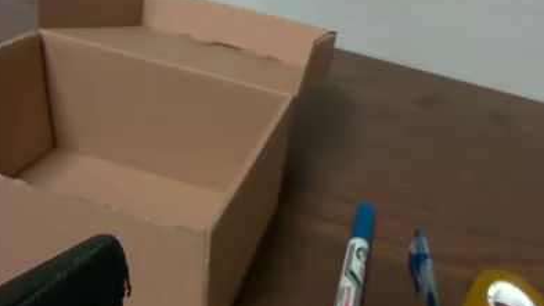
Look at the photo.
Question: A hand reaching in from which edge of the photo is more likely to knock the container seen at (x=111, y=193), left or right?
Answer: left

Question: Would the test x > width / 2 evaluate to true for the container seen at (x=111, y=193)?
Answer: no

